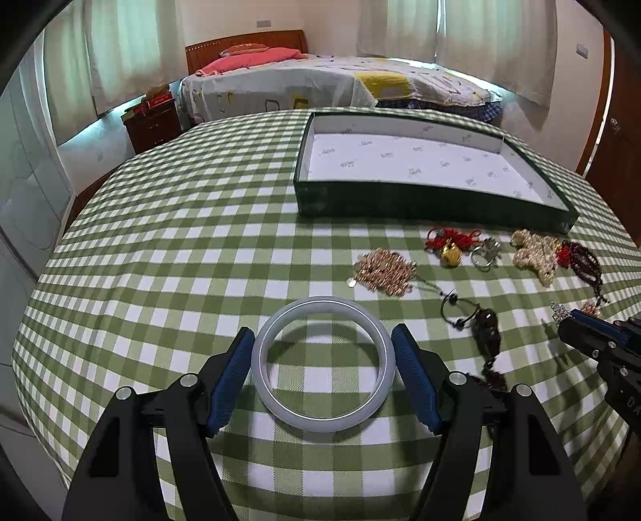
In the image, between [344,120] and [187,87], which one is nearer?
[344,120]

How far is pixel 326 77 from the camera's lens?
533 mm

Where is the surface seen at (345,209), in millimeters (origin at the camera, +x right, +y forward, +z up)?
(17, 193, 47)

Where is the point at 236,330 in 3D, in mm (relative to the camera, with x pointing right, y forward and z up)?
(-52, 138, -38)

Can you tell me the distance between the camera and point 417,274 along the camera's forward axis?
161mm

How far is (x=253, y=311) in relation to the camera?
0.480 feet

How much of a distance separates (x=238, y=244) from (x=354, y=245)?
0.09 metres

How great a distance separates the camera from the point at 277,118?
393mm

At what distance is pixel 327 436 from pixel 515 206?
23.5 centimetres

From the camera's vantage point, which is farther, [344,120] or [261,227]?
[344,120]

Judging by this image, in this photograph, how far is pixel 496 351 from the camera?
4.49 inches

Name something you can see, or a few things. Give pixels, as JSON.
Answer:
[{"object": "pale jade bangle", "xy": [322, 362]}]

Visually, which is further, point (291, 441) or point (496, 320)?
point (496, 320)

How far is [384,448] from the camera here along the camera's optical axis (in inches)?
3.68

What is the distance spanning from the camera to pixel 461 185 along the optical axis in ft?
0.77

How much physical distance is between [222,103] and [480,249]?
139.6 centimetres

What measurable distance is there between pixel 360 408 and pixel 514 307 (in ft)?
0.44

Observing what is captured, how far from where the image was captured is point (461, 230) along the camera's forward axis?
18.9 cm
